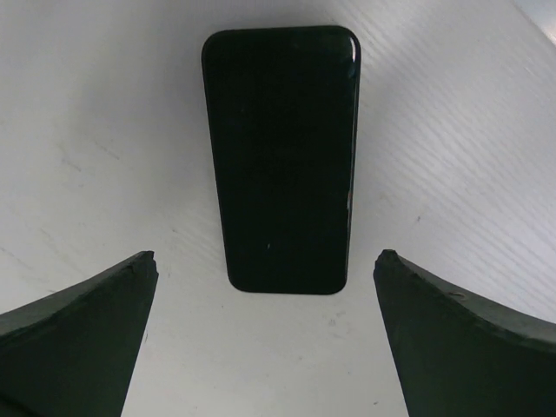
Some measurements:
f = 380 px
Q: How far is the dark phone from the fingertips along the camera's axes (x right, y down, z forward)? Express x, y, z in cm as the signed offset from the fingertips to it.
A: (0.6, -8.2, 2.4)
